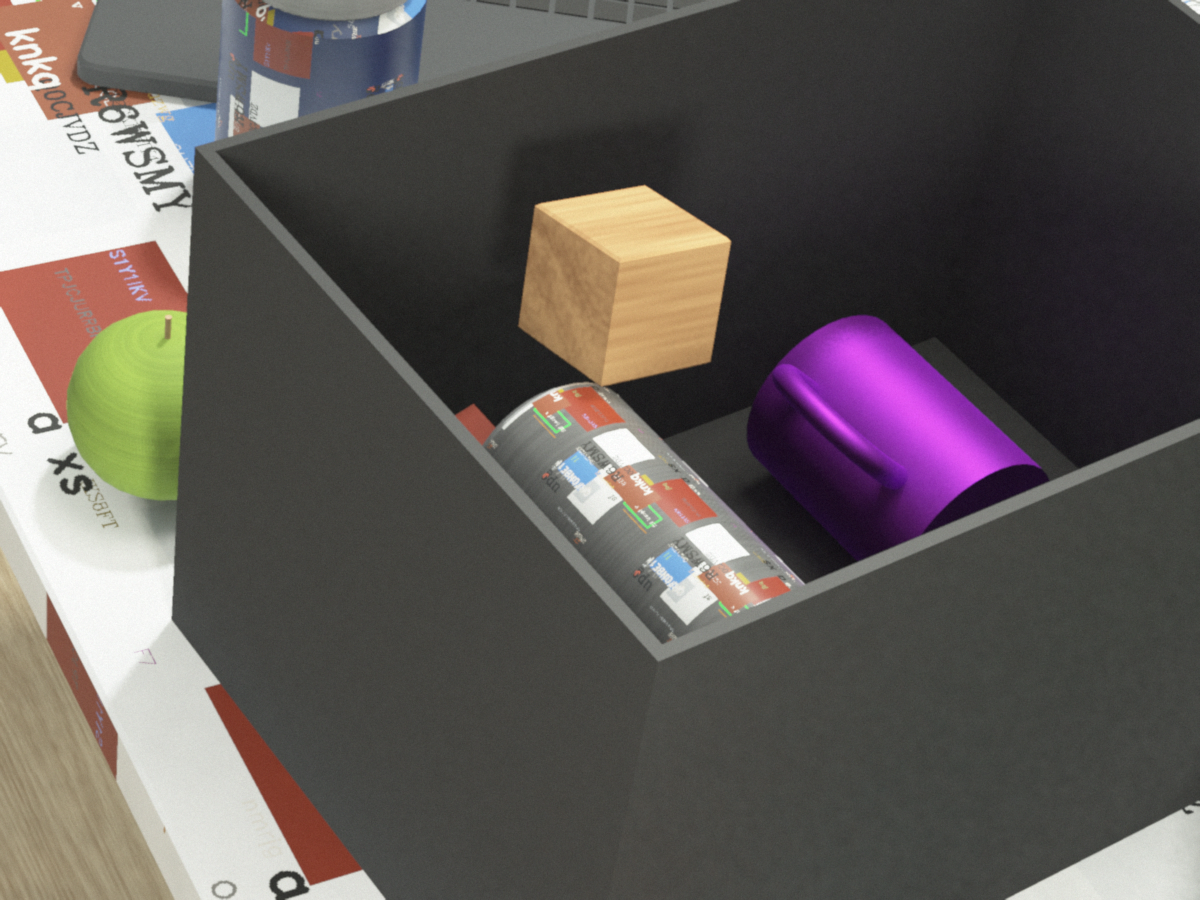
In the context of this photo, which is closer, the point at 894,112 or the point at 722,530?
the point at 722,530

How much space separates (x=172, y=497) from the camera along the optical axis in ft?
3.682

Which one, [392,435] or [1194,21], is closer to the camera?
[392,435]

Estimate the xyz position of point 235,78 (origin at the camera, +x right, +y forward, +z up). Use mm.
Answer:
(-154, 1234, 157)

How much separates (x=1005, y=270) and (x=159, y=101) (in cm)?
39.7

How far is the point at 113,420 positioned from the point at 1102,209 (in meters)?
0.398

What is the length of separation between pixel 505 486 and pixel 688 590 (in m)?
0.085

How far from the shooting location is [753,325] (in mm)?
1191

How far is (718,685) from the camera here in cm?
83.2

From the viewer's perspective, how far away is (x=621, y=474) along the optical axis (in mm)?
937

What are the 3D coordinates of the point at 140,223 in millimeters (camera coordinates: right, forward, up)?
(-200, 1268, 98)

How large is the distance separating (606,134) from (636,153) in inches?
0.82

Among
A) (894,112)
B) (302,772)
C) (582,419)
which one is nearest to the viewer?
(582,419)

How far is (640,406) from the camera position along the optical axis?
118.0cm

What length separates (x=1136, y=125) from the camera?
3.715 ft

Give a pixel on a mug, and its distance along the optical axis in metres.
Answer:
(879,439), 1.118 metres

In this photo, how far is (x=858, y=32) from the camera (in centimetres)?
111.1

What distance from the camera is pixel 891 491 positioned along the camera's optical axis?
3.638ft
